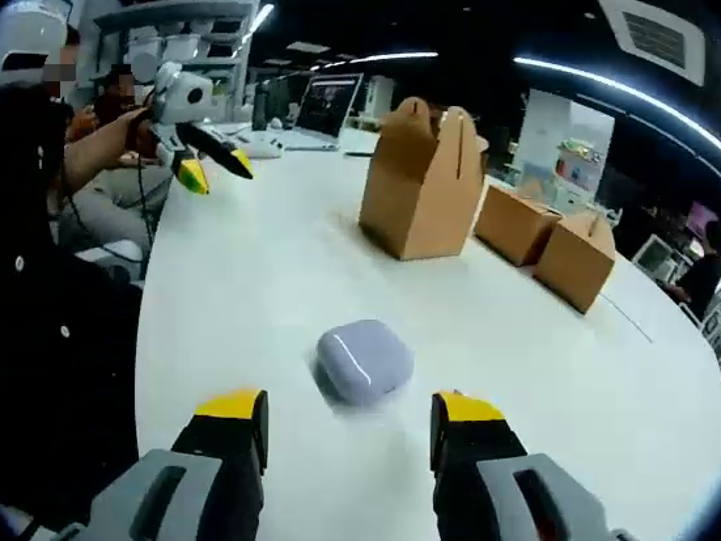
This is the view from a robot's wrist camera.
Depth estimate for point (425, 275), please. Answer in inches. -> I'd say 10.7in.
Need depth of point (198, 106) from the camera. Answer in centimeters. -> That's 26.6cm.
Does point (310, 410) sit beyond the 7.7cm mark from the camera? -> yes
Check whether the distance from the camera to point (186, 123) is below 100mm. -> no
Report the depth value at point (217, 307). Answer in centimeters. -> Its depth is about 18.1cm.
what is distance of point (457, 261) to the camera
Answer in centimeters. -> That's 31.2cm.
